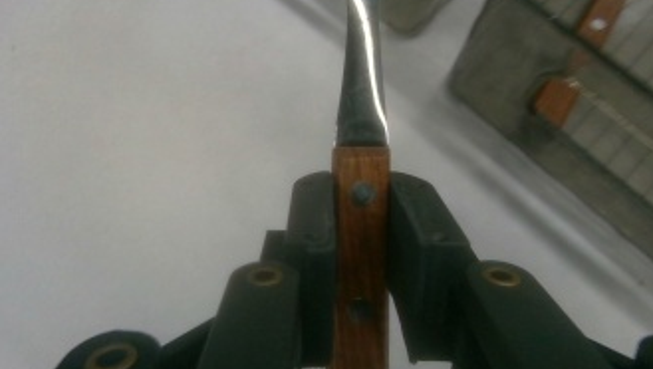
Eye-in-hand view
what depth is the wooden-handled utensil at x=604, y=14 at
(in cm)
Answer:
About 20.4 cm.
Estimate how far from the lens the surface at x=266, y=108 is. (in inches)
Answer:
About 8.2 in.
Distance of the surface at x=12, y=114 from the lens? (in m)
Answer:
About 0.207 m.
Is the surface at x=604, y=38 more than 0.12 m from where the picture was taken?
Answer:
Yep.
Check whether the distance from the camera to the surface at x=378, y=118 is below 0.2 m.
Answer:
Yep.
